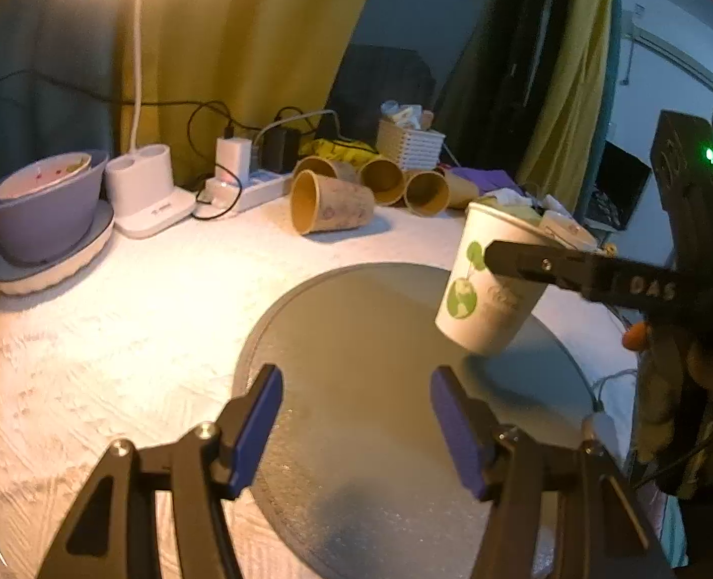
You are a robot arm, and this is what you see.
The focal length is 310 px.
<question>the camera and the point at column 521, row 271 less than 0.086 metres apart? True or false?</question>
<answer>False.</answer>
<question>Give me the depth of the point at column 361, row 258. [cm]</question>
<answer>Around 33.7 centimetres.</answer>
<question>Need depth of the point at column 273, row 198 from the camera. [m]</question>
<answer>Around 0.410 metres.</answer>
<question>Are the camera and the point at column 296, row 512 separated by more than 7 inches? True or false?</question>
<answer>False.</answer>
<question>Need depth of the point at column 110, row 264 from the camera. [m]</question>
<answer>Around 0.232 metres.</answer>
